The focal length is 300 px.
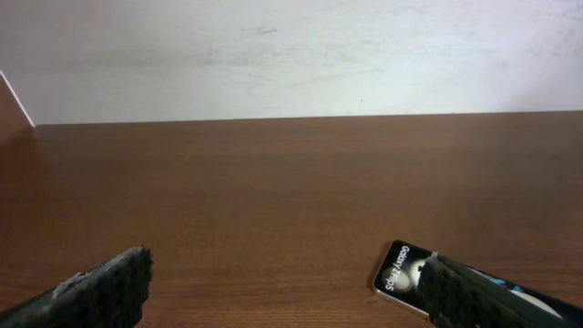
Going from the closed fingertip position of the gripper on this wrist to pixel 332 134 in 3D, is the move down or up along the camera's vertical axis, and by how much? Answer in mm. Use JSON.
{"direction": "up", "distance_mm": 89}

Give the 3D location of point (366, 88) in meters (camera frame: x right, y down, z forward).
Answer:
(0.147, -0.149, 0.581)

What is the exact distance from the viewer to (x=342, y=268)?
29.2 centimetres

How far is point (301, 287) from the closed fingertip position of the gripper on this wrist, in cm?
19.8

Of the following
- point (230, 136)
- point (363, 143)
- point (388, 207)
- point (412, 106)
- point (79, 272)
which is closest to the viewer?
point (79, 272)

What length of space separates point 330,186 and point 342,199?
0.031 m

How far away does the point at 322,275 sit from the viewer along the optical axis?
0.937 ft

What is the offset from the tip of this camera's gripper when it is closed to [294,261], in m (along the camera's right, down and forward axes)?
(0.004, 0.065, 0.207)

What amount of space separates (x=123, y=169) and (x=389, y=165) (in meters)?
0.413

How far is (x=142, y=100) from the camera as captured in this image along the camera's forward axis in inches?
23.32

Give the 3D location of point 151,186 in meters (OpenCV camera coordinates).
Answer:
(-0.201, 0.031, 0.422)

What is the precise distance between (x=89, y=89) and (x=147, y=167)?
0.842ft

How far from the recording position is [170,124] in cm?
60.9

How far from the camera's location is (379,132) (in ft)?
1.794

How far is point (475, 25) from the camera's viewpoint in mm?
522

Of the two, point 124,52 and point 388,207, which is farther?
point 124,52

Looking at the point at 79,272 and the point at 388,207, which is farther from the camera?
the point at 388,207

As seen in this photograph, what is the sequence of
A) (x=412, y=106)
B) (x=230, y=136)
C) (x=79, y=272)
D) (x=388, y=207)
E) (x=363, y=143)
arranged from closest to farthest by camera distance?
1. (x=79, y=272)
2. (x=388, y=207)
3. (x=363, y=143)
4. (x=230, y=136)
5. (x=412, y=106)

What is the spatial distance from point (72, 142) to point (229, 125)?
290 millimetres

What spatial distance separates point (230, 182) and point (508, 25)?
1.825 feet

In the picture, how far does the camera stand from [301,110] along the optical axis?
60.4cm

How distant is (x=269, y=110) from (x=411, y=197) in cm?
33.5

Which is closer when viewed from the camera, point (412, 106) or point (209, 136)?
point (209, 136)

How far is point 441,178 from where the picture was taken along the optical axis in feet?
1.365

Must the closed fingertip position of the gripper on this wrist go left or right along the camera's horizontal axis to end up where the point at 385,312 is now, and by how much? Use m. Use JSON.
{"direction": "right", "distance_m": 0.082}

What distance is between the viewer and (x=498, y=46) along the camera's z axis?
0.539 meters

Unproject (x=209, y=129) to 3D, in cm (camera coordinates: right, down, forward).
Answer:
(-16.2, -6.8, 57.7)
